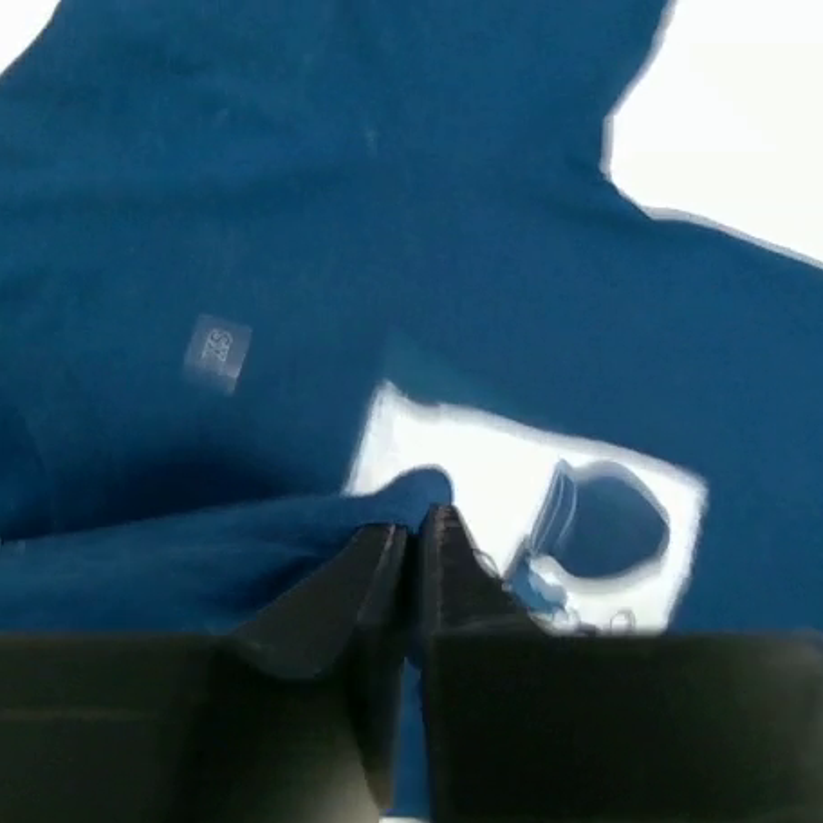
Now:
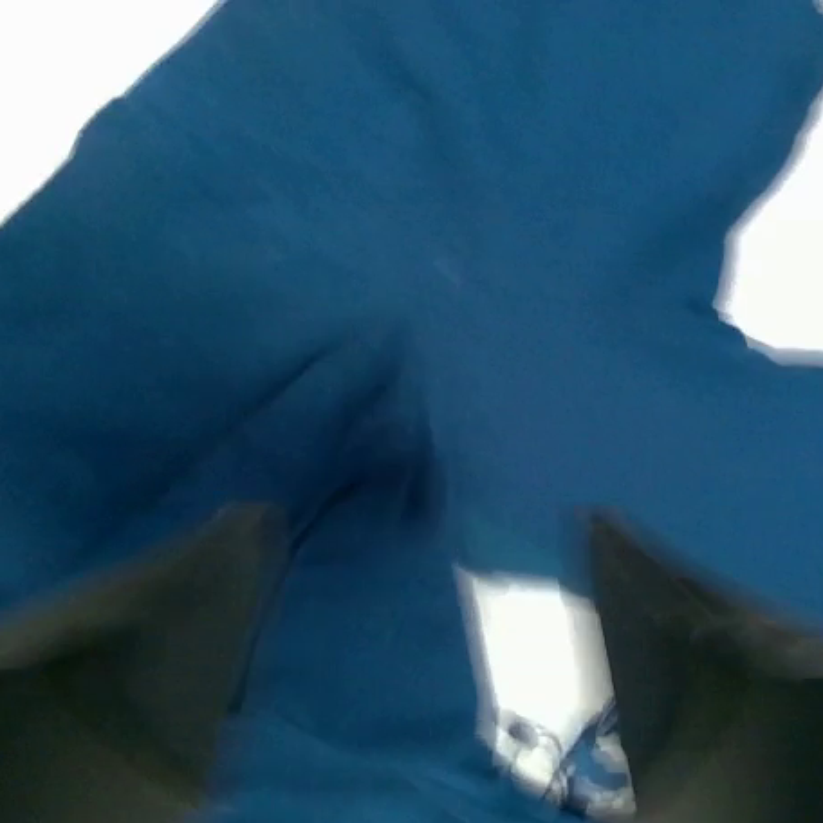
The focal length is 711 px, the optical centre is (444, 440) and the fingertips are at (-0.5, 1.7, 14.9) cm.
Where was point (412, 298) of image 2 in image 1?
[340, 154]
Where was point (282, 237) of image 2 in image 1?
[227, 96]
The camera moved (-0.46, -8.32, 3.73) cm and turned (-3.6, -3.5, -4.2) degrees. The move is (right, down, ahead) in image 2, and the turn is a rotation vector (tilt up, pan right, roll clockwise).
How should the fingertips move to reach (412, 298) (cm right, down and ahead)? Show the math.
In image 1: (340, 154)
Lens distortion: small
Without the rotation = (340, 154) rotated by (3.6, 3.5, 4.2) degrees = (405, 97)
Parallax in y = 97 - 298 = -201 px
Pixels from centre = 97 - 440 = -343 px
Depth = (focal length * move down - pixels from centre * move ahead) / parallax = (711 * (-8.32) - (-343) * 3.73) / (-201) = (-5915.52 - (-1279.39)) / (-201) = -4636.13 / (-201) = 23.1 cm
Right of the camera = (x - centre x) * depth / focal length = (412 - 444) * 23.1 / 711 = -1.0 cm
Down from the camera = (y - centre y) * depth / focal length = (298 - 440) * 23.1 / 711 = -4.6 cm
From the fingertips = (right, down, depth) - fingertips = (-1.0, -4.6, 23.1) - (-0.5, 1.7, 14.9) = (-0.5, -6.3, 8.2) cm
Between the fingers? no
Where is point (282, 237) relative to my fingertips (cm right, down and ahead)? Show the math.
In image 1: (227, 96)
Lens distortion: small
Without the rotation = (227, 96) rotated by (3.6, 3.5, 4.2) degrees = (295, 31)
Parallax in y = 31 - 237 = -206 px
Pixels from centre = 31 - 440 = -409 px
Depth = (focal length * move down - pixels from centre * move ahead) / parallax = (711 * (-8.32) - (-409) * 3.73) / (-206) = (-5915.52 - (-1525.57)) / (-206) = -4389.95 / (-206) = 21.3 cm
Right of the camera = (x - centre x) * depth / focal length = (282 - 444) * 21.3 / 711 = -4.9 cm
Down from the camera = (y - centre y) * depth / focal length = (237 - 440) * 21.3 / 711 = -6.1 cm
From the fingertips = (right, down, depth) - fingertips = (-4.9, -6.1, 21.3) - (-0.5, 1.7, 14.9) = (-4.4, -7.8, 6.4) cm
Between the fingers? no
